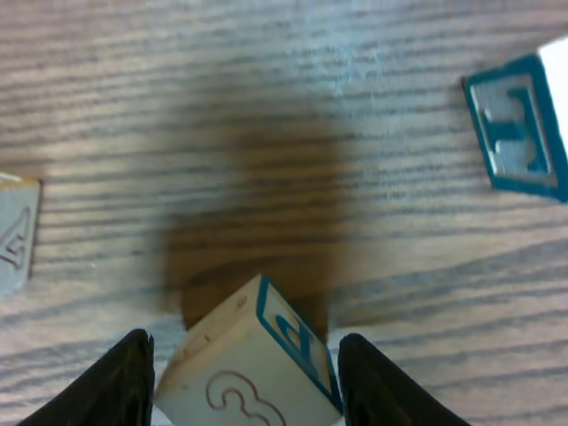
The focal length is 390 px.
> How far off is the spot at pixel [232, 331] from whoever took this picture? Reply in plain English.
Along the camera's viewing axis, the spot at pixel [232, 331] is 8.5 cm out.
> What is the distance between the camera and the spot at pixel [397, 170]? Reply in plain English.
Along the camera's viewing axis, the spot at pixel [397, 170] is 10.2 cm out.
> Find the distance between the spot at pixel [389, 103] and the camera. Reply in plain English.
From the viewpoint of this photo, the spot at pixel [389, 103] is 9.9 cm away.
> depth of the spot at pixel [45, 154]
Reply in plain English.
The depth at the spot at pixel [45, 154] is 10.0 cm.
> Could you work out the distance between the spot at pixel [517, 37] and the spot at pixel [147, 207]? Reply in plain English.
The estimated distance from the spot at pixel [147, 207] to the spot at pixel [517, 37] is 10.3 cm.
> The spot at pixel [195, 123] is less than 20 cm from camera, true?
yes
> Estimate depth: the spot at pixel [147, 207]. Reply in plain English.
The depth of the spot at pixel [147, 207] is 10.3 cm.
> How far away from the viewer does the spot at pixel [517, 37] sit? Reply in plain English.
The depth at the spot at pixel [517, 37] is 9.7 cm.
